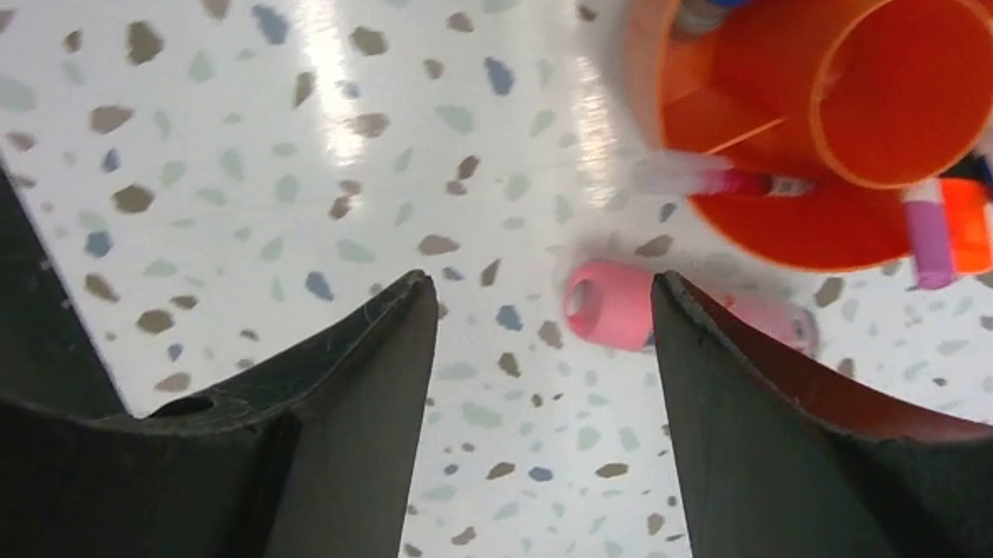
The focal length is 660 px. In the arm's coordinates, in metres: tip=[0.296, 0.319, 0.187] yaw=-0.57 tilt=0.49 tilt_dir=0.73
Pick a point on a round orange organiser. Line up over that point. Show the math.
Round orange organiser: at (860, 87)
Going straight down, the gripper lands at: (492, 94)
Gap right in the image ≈ 0.139 m
Gap up in the image ≈ 0.015 m
Image right, in the arm's axes = (cos(yaw), sin(yaw)) = (cos(-0.57), sin(-0.57)) = (0.842, -0.540)
Image up, in the arm's axes = (-sin(yaw), cos(yaw)) = (0.540, 0.842)
Move = gap right × image right + gap up × image up = 0.139 × (0.842, -0.540) + 0.015 × (0.540, 0.842) = (0.125, -0.062) m
Target = tip + move = (0.296, 0.319) + (0.125, -0.062) = (0.421, 0.257) m
Distance to move = √(0.125² + (-0.062)²) = 0.140 m
Lined up before the move (within 0.02 m)? 0.140 ≥ 0.02, so no
